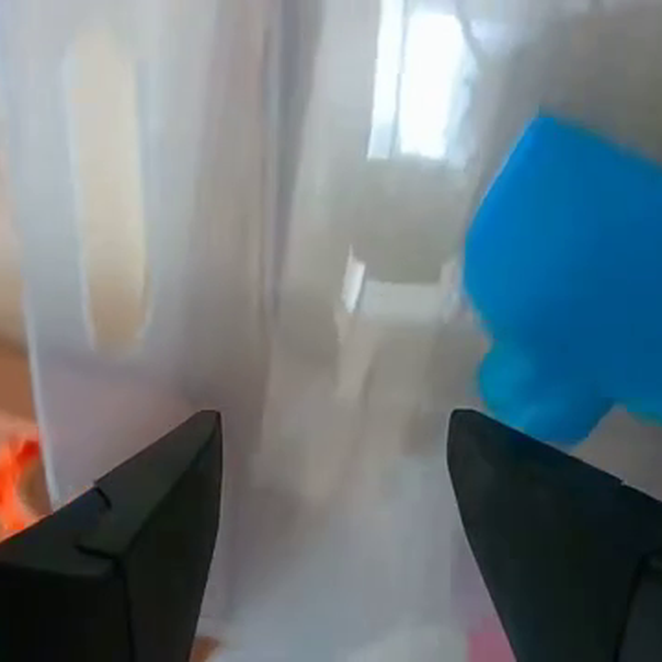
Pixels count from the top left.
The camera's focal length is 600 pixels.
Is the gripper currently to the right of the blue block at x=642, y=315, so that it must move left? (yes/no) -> No.
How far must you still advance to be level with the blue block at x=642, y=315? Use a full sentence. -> Along where the gripper points, the separation between its tips and the blue block at x=642, y=315 is 0.5 centimetres.
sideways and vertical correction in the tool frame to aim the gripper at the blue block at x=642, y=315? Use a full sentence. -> It's 5.5 centimetres to the right and 2.2 centimetres up in the gripper's frame.
